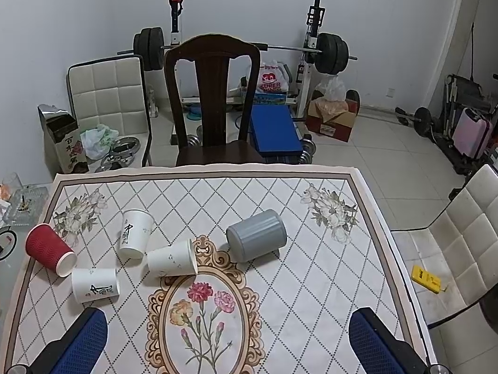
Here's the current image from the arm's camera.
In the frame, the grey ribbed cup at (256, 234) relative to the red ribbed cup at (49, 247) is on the right.
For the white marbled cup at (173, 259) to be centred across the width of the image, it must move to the right.
